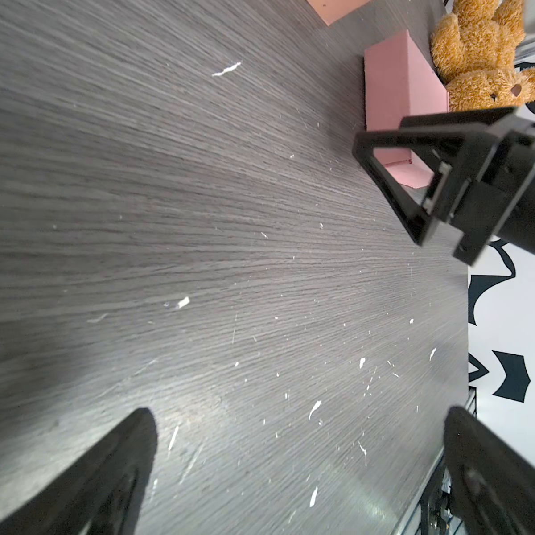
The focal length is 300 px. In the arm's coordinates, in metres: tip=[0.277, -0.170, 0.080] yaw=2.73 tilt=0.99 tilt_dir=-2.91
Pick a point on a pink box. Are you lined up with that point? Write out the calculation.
Pink box: pixel (405, 90)
Where the gripper would land, going straight down: (176, 380)
Error right in the image ~ 0.182 m
Error up in the image ~ 0.195 m
Image right, in the arm's axes = (cos(yaw), sin(yaw)) = (cos(2.73), sin(2.73)) = (-0.916, 0.400)
Image up, in the arm's axes = (-sin(yaw), cos(yaw)) = (-0.400, -0.916)
Move = error right * image right + error up * image up = 0.182 * (-0.916, 0.400) + 0.195 * (-0.400, -0.916) = (-0.245, -0.106) m
Goal = tip + move = (0.277, -0.170) + (-0.245, -0.106) = (0.032, -0.276) m
Distance to move = sqrt((-0.245)**2 + (-0.106)**2) = 0.267 m
Lined up (within 0.02 m)? 0.267 >= 0.02, so no
